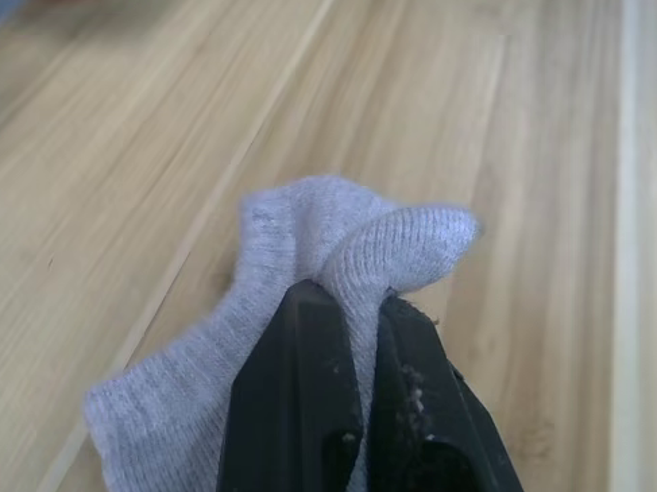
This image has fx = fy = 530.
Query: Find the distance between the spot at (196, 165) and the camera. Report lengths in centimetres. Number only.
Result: 17.5
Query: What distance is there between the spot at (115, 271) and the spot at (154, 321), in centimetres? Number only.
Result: 2.0
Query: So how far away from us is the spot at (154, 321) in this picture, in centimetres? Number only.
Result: 14.1
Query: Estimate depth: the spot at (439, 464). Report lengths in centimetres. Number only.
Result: 6.1
